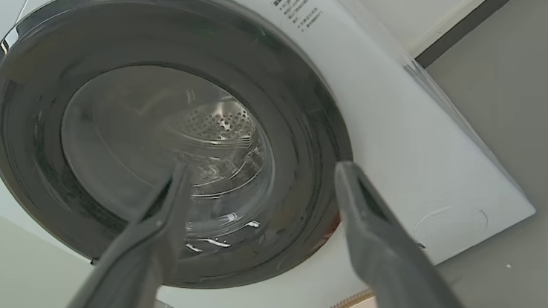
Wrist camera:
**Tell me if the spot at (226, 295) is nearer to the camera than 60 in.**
yes

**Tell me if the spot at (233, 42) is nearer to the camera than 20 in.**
yes

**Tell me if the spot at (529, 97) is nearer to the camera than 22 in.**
no

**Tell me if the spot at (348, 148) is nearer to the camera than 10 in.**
no

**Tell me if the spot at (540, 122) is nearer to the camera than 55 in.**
yes

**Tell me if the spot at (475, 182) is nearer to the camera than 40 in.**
yes

